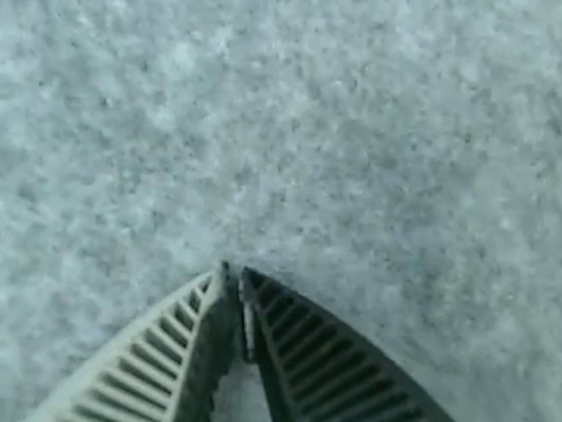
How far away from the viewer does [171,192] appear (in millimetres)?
125

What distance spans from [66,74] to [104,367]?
0.056 m

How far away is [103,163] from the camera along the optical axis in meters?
0.122

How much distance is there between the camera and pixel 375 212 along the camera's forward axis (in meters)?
0.131

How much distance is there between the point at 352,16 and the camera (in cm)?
12.5

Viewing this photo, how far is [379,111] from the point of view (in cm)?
12.9

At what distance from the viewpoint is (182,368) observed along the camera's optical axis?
11.2 cm

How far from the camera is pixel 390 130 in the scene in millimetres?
130

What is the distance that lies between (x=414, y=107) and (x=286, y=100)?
2.8cm

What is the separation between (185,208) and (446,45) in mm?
65

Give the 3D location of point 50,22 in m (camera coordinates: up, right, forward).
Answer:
(0.036, -0.044, 0.117)

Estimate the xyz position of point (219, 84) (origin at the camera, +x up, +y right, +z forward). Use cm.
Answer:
(2.6, -1.3, 12.3)

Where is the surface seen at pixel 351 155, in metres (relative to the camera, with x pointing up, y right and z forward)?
(0.012, 0.015, 0.129)

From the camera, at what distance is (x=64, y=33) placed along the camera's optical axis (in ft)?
0.386

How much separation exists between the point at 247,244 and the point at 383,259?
1.19 inches

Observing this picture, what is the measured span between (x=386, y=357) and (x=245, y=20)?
0.071 meters

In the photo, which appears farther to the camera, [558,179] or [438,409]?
[558,179]

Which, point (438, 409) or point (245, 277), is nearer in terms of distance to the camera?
point (438, 409)

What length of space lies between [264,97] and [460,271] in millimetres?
58

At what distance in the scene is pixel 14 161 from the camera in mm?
120
